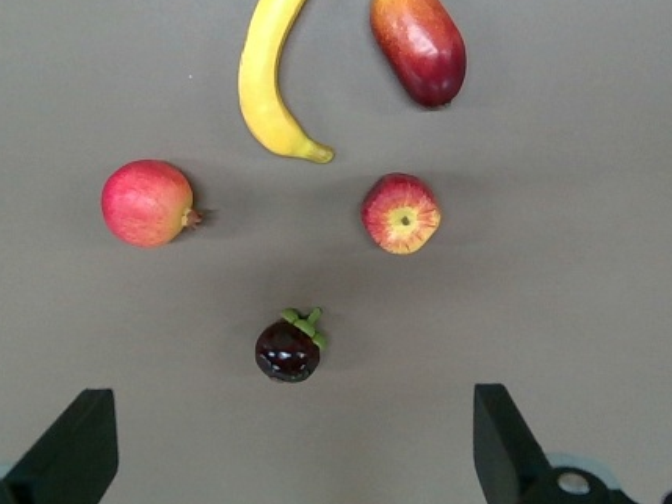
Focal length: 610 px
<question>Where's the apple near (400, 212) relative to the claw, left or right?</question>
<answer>Right</answer>
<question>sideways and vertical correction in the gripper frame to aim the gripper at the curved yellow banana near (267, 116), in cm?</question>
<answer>Left: 5.1 cm, up: 7.7 cm</answer>
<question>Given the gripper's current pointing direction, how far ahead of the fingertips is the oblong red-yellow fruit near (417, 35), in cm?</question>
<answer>Approx. 34.2 cm</answer>
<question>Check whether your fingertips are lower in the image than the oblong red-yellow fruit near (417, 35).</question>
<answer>Yes</answer>
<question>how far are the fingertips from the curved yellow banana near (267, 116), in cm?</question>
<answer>Approx. 38.5 cm</answer>
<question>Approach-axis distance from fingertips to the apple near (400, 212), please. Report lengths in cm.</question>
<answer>Approx. 35.2 cm</answer>
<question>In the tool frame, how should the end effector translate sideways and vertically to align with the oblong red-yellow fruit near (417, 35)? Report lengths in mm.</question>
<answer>Right: 75 mm, up: 143 mm</answer>
